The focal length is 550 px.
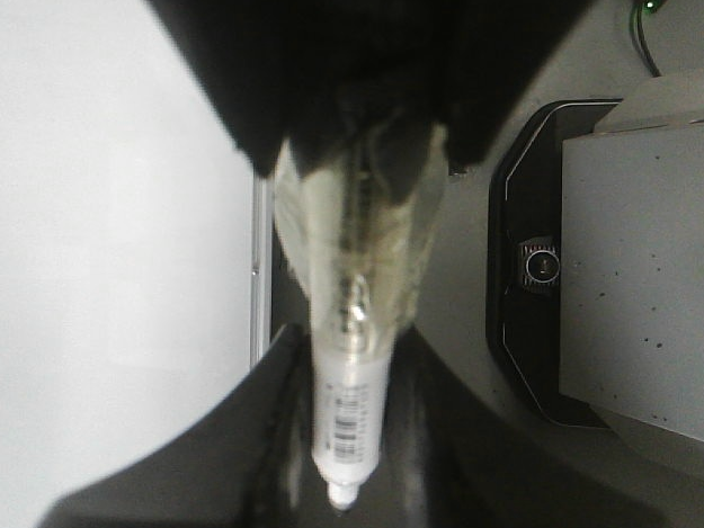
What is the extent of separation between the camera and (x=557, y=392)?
0.869m

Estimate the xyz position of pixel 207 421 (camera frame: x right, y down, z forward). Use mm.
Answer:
(-22, 24, 84)

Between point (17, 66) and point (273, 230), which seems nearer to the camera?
point (17, 66)

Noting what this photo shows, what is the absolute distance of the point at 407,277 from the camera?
0.305ft

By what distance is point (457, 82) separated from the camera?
6.3cm

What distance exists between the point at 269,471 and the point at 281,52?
52mm

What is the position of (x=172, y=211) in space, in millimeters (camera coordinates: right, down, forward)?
(-110, -33, 339)

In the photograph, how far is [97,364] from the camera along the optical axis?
31.1cm

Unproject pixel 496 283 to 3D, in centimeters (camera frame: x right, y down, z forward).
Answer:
(25.0, 3.3, 95.9)

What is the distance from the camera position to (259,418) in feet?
0.276

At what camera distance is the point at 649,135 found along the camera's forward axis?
0.613 m

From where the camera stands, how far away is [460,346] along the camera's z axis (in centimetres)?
104.3

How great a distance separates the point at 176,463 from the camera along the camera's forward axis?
7.1cm

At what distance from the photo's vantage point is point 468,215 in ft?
3.377

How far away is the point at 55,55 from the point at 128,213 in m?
0.089

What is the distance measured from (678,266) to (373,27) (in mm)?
597

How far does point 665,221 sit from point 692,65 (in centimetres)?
55.3

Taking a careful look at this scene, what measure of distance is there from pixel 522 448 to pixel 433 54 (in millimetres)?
54

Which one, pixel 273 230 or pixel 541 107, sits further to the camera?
pixel 541 107

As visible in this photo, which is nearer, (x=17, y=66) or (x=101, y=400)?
(x=17, y=66)

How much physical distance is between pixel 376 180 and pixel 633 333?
64.6cm

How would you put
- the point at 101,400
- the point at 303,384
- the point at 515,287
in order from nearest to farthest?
the point at 303,384 < the point at 101,400 < the point at 515,287

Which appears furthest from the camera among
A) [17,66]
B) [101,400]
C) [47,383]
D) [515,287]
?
[515,287]
